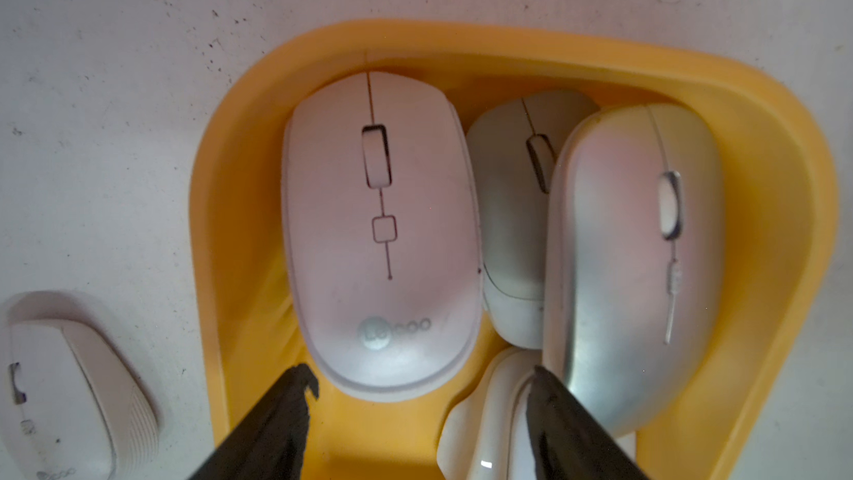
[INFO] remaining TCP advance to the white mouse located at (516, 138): 6 cm
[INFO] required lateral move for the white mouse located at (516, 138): right
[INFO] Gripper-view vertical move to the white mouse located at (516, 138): up
